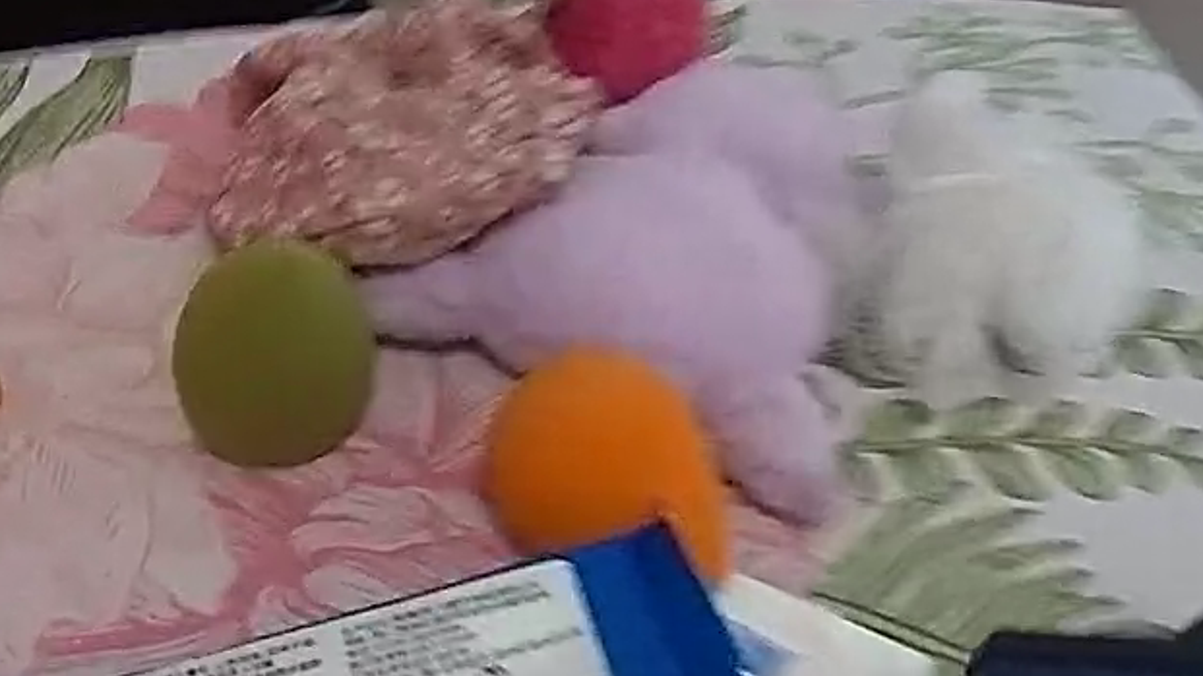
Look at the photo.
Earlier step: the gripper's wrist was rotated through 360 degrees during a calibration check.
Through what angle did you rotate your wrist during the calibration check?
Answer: I rotated my wrist through 360 degrees.
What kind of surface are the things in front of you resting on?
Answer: A floral and leaf-patterned cloth
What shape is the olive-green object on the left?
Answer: Rounded, like an egg
Does the width of the green ball at pixel (277, 357) exceed 1 in?
Answer: Yes.
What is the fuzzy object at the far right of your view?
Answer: A white fluffy plush toy
